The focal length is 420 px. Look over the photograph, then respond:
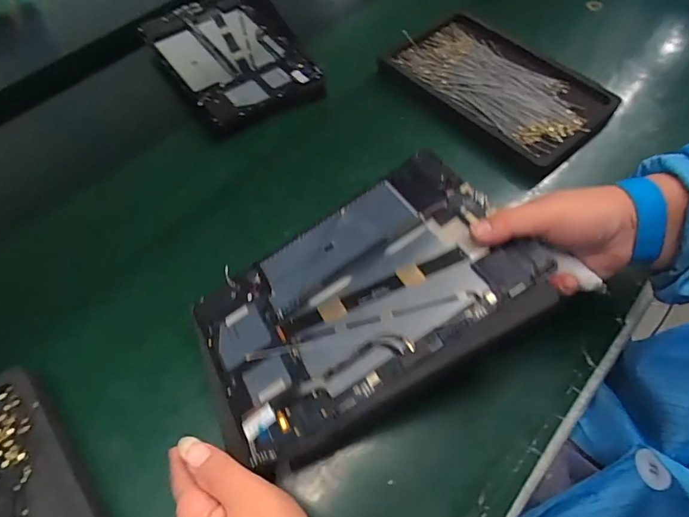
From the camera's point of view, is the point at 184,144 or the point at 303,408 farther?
the point at 184,144

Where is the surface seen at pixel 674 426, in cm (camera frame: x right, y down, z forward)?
(18.1, 9.3, 24.2)

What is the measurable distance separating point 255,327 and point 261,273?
0.049 metres

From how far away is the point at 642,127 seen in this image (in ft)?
1.605

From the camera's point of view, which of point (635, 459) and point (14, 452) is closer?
point (635, 459)

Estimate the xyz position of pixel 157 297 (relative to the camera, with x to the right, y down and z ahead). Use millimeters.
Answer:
(-178, 36, 394)

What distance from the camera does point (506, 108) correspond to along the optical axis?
1.558 feet

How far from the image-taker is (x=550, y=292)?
28.2cm

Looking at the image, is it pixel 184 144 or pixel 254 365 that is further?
pixel 184 144

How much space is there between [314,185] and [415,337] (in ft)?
0.743

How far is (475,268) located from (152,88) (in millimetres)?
525

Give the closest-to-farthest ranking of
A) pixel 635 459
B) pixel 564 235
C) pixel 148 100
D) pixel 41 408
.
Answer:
pixel 635 459
pixel 564 235
pixel 41 408
pixel 148 100

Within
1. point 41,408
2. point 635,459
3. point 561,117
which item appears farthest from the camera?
point 561,117

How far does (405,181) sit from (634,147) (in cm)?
30.9

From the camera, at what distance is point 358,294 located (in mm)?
315

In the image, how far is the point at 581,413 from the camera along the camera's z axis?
13.38 inches

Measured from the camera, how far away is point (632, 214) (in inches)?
11.24

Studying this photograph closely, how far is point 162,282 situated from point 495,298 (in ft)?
0.989

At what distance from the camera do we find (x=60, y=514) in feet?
0.931

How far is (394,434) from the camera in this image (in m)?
0.327

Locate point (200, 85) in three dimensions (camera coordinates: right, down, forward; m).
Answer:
(-0.180, -0.214, 0.517)

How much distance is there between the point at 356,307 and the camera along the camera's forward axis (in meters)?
0.311

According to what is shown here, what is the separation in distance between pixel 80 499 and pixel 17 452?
6.8 centimetres
